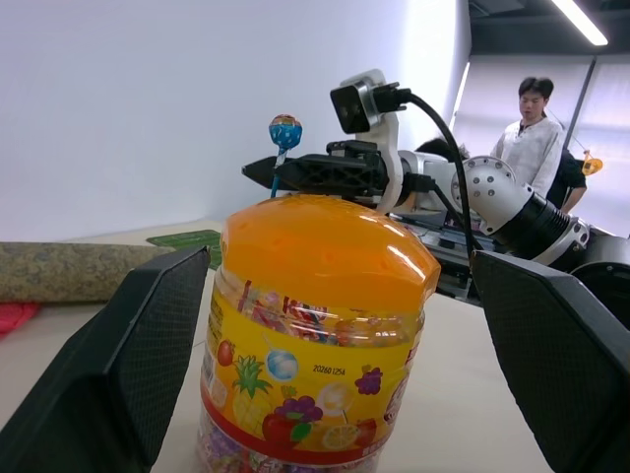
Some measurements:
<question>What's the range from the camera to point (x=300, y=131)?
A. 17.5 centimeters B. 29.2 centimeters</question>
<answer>B.</answer>
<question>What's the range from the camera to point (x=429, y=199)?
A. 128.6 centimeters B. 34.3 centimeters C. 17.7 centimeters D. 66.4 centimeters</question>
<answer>B.</answer>
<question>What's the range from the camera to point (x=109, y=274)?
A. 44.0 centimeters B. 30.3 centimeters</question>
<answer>A.</answer>
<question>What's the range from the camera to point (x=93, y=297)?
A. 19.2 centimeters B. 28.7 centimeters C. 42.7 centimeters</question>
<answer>C.</answer>
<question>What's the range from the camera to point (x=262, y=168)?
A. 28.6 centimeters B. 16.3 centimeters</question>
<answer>A.</answer>
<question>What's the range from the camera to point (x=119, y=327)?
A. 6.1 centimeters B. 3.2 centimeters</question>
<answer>A.</answer>
